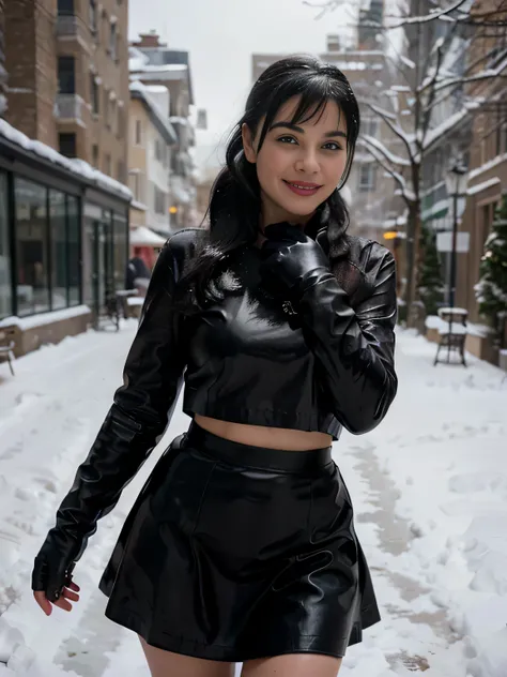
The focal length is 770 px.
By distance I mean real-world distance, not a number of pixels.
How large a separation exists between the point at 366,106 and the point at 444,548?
18.9 m

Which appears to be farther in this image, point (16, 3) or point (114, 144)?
point (114, 144)

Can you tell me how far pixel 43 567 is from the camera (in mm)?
1810

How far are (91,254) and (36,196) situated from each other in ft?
20.7

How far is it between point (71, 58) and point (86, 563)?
4705mm

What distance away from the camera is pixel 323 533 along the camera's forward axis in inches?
64.0

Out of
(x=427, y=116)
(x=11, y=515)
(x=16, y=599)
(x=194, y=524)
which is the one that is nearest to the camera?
(x=194, y=524)

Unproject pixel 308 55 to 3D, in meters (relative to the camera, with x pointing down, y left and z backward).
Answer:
(-0.64, -0.12, -1.74)

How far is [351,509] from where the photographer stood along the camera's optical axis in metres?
1.74

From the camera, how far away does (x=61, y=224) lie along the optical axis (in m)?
14.3

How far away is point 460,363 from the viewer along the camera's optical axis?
1354 cm

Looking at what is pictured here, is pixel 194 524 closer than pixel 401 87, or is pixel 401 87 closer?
pixel 194 524

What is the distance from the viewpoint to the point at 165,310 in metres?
1.79

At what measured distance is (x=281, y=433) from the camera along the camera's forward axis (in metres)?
1.64

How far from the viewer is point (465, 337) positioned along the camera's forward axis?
1427 centimetres

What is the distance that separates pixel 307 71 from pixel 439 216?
30.7m

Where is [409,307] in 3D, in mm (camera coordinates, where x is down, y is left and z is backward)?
(-869, -4435, -21906)

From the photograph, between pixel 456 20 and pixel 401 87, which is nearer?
pixel 456 20

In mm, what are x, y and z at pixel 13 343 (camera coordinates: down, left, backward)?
(62, 3102, -9930)

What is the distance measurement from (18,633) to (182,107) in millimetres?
42445

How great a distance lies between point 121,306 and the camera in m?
19.7

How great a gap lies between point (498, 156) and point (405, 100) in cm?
605

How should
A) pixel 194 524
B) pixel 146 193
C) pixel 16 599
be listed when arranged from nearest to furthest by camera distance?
1. pixel 194 524
2. pixel 16 599
3. pixel 146 193
